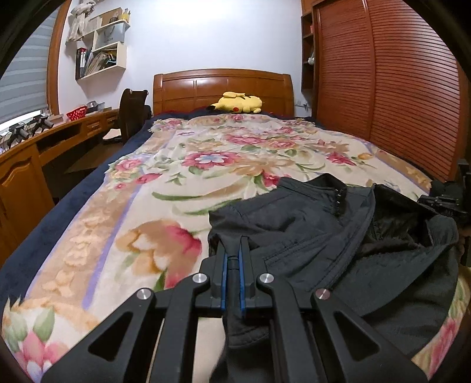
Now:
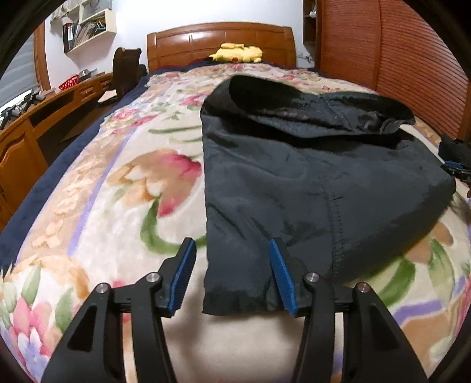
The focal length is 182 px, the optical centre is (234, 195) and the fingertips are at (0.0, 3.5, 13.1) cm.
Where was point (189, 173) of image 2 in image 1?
[191, 251]
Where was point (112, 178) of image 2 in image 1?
[120, 242]
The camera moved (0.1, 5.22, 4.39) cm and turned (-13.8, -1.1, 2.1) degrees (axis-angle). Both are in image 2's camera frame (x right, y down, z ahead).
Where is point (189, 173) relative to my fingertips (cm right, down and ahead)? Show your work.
Same point in image 1: (191, 251)
Lens distortion: too large to triangulate
Depth by eye: about 24.4 cm
Right of the camera: about -6.2 cm
Down from the camera: about -3.1 cm
Offset = (right, down, depth) - fingertips = (-6.2, -3.1, 24.4) - (0.0, 3.5, 13.1) = (-6.2, -6.6, 11.3) cm
Is that point where the fingertips would close? no
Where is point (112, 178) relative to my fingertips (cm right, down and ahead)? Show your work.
Same point in image 1: (120, 242)
Lens distortion: too large to triangulate
Depth by eye: about 24.7 cm
Right of the camera: about -20.1 cm
Down from the camera: about -2.8 cm
Offset = (right, down, depth) - fingertips = (-20.1, -2.8, 24.7) - (0.0, 3.5, 13.1) = (-20.1, -6.3, 11.6) cm
Is that point where the fingertips would close? no
